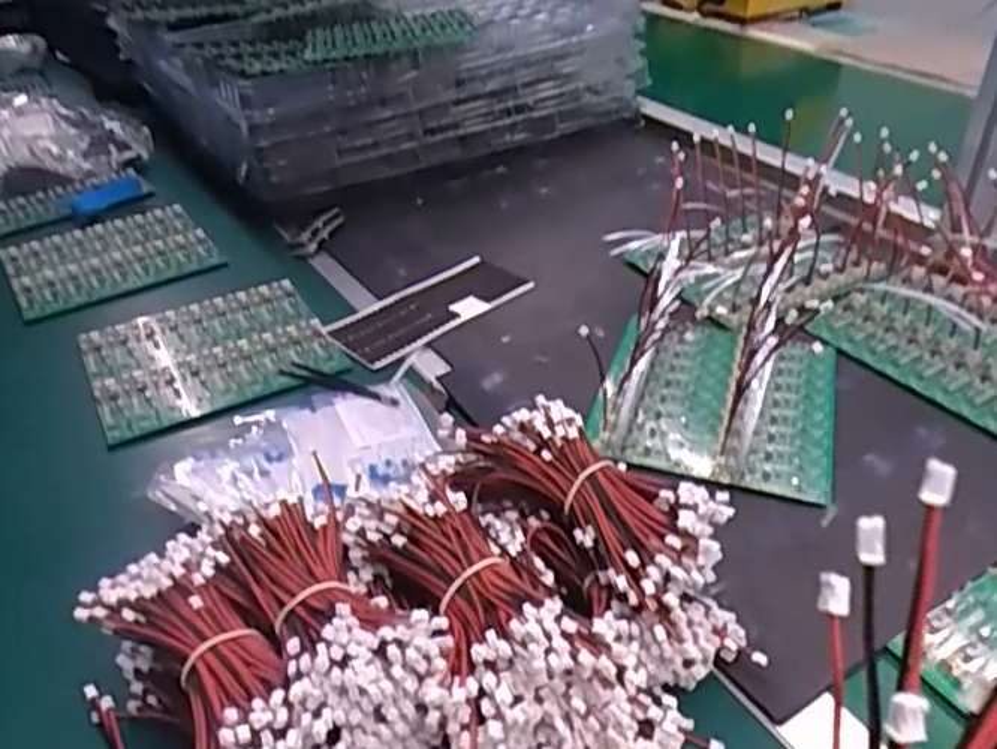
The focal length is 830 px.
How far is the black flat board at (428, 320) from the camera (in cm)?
80.7
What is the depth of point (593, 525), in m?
0.455
